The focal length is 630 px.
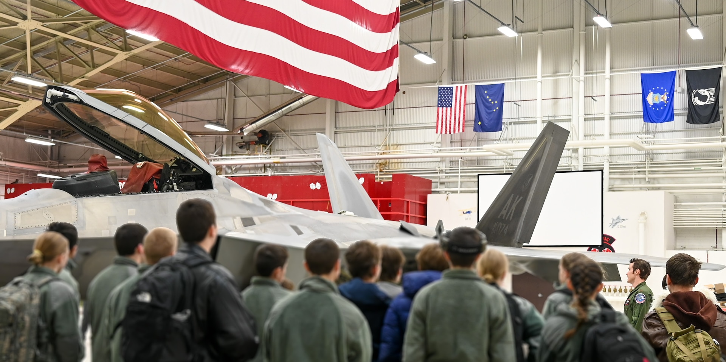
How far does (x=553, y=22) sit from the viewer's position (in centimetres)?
2650

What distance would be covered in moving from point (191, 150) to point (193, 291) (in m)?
4.20

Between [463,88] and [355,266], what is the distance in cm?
2232

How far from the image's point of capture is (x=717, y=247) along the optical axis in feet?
74.7

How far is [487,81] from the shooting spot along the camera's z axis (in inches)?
1084

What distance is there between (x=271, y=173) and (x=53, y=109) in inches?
968

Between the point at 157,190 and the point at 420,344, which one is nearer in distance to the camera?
the point at 420,344

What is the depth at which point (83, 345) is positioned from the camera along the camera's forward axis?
392 cm

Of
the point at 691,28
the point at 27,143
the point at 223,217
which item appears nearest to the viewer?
the point at 223,217

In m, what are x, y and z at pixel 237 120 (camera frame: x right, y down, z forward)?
(-6.75, -3.26, 33.62)

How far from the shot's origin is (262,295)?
3.90 meters

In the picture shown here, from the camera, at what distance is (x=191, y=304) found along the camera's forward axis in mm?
3377

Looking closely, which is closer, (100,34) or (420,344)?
(420,344)

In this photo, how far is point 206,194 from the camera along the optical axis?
23.5 feet

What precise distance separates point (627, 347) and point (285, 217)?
4697mm

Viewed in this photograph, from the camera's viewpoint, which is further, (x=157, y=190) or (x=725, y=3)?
(x=725, y=3)

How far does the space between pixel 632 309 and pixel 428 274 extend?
168 inches

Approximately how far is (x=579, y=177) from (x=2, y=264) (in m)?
19.5

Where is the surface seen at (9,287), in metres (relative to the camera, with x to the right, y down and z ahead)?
(-2.08, 0.63, 3.68)

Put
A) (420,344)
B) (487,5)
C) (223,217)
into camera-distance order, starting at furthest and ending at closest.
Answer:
(487,5)
(223,217)
(420,344)

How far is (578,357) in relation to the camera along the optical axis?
11.7 feet

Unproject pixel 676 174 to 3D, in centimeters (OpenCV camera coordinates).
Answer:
(1184, -25, 2366)

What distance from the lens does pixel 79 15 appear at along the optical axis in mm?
23062
